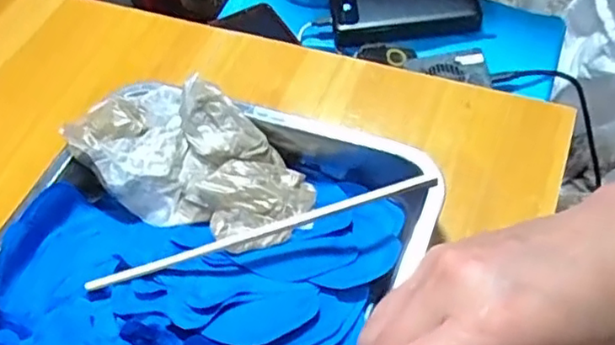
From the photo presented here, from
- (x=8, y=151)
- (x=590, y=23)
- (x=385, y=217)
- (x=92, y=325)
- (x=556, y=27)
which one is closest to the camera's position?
(x=92, y=325)

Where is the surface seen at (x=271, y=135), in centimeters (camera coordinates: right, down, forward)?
(-2.7, -2.7, 46.8)

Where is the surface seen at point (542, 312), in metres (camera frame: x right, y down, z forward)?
(0.074, 0.044, 0.197)

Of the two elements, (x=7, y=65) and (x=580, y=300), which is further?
(x=7, y=65)

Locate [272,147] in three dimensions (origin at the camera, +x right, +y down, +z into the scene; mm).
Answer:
(-26, -19, 468)

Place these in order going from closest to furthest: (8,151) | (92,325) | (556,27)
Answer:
(92,325) → (8,151) → (556,27)

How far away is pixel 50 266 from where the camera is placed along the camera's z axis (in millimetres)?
428

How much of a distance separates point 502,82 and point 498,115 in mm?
141

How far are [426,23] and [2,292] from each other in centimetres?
50.8

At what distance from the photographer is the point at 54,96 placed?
1.937 feet

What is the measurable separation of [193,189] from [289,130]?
84 mm

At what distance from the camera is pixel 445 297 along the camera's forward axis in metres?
0.207

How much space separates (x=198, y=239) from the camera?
41.8 cm

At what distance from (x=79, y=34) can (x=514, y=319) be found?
55.1 centimetres

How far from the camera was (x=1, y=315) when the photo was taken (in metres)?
0.399

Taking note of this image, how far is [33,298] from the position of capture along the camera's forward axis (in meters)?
0.406

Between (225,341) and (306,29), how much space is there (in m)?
0.462

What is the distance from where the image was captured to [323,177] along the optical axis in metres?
0.458

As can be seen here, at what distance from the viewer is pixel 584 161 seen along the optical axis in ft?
2.971

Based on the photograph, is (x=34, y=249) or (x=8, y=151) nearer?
(x=34, y=249)

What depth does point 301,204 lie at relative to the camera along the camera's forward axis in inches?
17.14

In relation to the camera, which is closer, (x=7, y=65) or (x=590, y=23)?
(x=7, y=65)

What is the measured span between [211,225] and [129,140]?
3.66 inches
